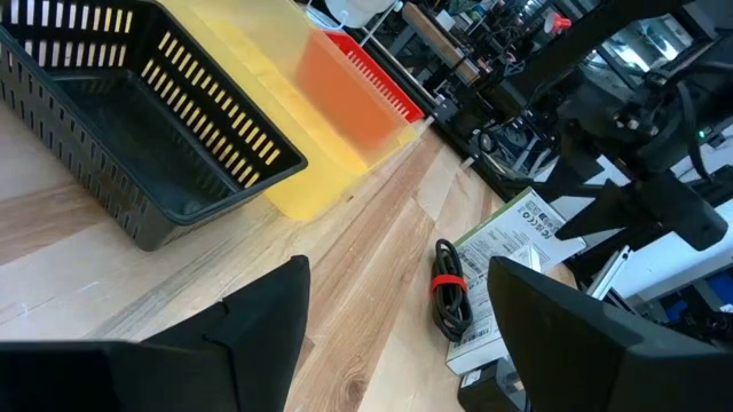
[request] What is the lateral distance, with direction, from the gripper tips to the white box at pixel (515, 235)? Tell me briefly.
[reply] Maybe 14 cm to the right.
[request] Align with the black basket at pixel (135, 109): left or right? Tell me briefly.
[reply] It's left for the black basket.
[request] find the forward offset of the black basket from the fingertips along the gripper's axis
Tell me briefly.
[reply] The black basket is 17 cm ahead.
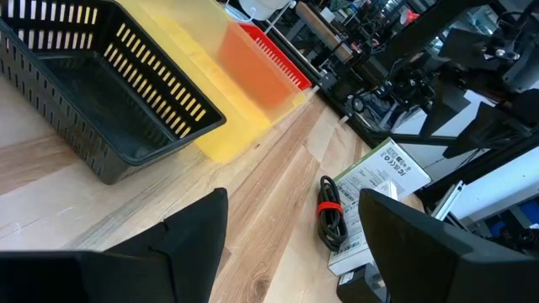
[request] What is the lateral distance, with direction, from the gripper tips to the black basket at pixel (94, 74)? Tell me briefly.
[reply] Maybe 18 cm to the left.
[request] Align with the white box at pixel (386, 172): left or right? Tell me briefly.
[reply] It's right for the white box.
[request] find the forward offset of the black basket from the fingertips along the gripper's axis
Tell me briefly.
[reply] The black basket is 17 cm ahead.
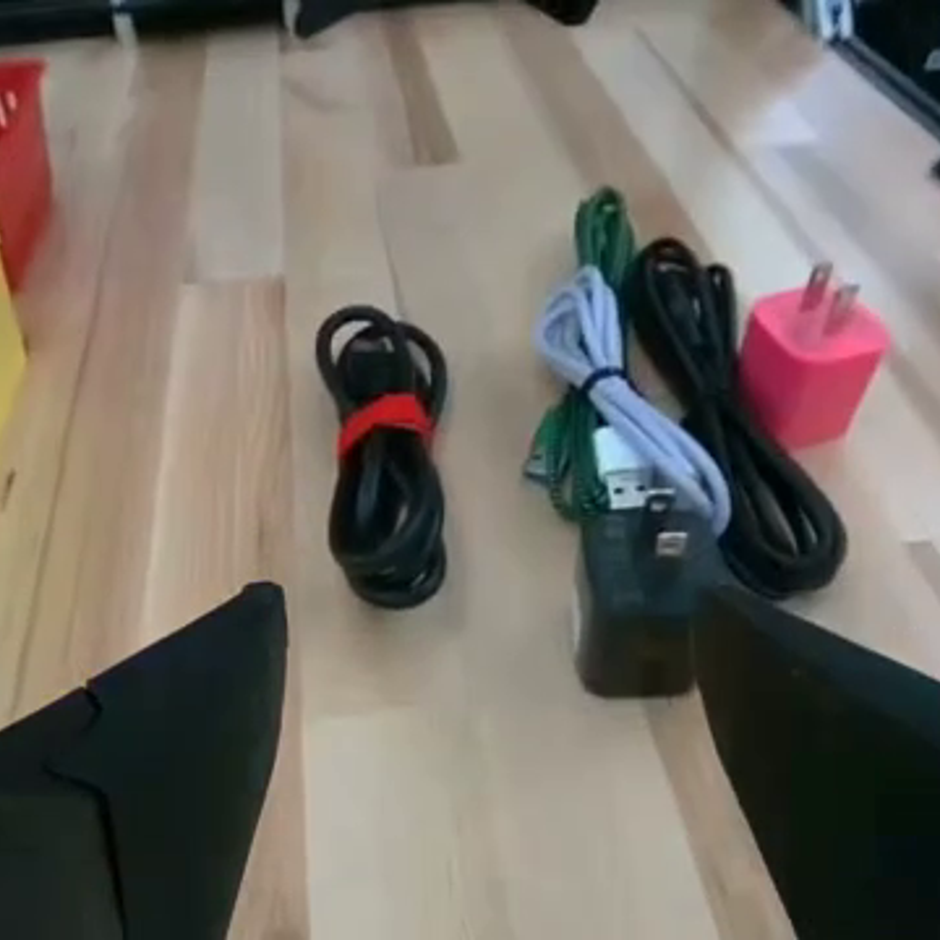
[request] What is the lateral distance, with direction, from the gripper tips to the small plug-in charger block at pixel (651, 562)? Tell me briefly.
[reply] Maybe 4 cm to the right.
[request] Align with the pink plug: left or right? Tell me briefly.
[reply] It's right for the pink plug.
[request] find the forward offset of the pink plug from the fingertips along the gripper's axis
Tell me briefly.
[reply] The pink plug is 16 cm ahead.
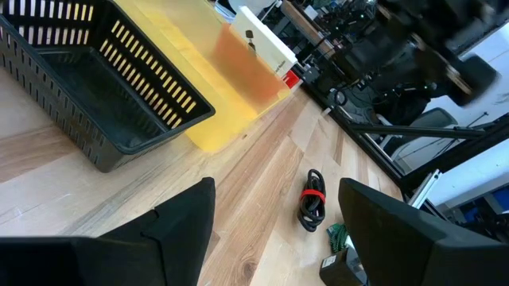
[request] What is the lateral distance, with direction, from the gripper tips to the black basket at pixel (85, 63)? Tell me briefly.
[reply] Maybe 18 cm to the left.
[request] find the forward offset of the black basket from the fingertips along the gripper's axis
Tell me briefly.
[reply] The black basket is 17 cm ahead.
